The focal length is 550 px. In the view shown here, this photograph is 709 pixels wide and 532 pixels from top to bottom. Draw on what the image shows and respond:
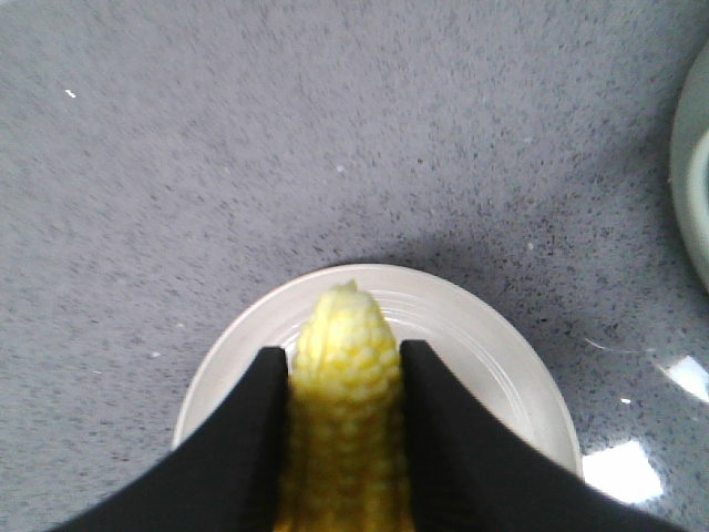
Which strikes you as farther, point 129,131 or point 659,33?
point 129,131

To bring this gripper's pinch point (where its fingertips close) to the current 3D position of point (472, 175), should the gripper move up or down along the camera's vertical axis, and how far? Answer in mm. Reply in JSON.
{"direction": "up", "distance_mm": 70}

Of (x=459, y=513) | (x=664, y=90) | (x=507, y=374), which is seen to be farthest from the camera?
(x=664, y=90)

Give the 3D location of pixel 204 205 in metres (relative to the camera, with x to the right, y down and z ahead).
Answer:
(-0.090, -0.024, 0.359)

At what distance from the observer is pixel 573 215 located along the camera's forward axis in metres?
0.305

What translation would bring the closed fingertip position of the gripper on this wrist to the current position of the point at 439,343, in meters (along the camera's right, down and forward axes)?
(0.051, 0.023, 0.169)

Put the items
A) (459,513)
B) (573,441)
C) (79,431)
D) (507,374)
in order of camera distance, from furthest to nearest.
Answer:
(79,431)
(507,374)
(573,441)
(459,513)

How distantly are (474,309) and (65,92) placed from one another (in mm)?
338

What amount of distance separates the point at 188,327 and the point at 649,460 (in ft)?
0.852

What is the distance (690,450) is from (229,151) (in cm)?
30.8

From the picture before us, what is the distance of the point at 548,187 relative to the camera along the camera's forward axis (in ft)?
1.024

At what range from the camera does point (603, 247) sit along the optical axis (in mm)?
298

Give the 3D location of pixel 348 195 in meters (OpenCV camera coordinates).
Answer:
(0.004, -0.029, 0.337)

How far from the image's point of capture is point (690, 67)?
0.310 m

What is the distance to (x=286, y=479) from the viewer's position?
0.340 feet

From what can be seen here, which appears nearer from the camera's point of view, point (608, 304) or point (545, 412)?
point (545, 412)

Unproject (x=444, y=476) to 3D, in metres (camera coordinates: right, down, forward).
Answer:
(0.015, 0.033, 0.079)

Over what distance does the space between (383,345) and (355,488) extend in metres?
0.026

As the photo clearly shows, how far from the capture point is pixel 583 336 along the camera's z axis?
289 millimetres

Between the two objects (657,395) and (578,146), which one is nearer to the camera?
(657,395)

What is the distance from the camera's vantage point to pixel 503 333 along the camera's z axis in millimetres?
269

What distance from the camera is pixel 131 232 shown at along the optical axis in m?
0.367

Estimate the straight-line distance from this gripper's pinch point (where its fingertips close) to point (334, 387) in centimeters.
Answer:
2.0

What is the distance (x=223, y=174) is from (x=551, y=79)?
0.212m

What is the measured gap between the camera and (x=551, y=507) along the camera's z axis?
0.063m

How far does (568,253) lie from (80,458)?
1.021 feet

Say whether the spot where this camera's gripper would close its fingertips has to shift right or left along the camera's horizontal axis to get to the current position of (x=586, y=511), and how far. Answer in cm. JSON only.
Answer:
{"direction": "right", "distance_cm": 2.7}
